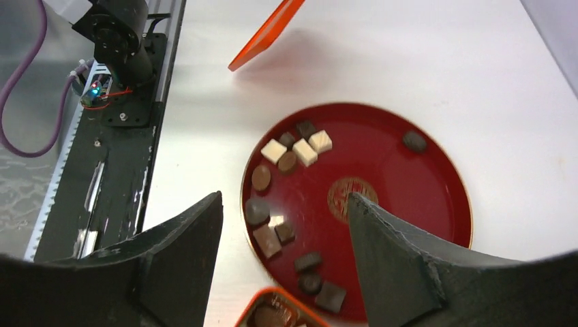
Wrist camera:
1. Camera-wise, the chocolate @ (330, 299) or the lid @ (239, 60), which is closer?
The chocolate is nearer the lens.
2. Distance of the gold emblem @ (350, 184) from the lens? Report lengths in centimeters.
41.4cm from the camera.
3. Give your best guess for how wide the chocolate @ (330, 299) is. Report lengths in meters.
0.028m
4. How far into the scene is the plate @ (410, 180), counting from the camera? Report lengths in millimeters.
Looks like 421mm.
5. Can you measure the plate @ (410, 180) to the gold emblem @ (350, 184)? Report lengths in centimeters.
My estimate is 8.9cm.
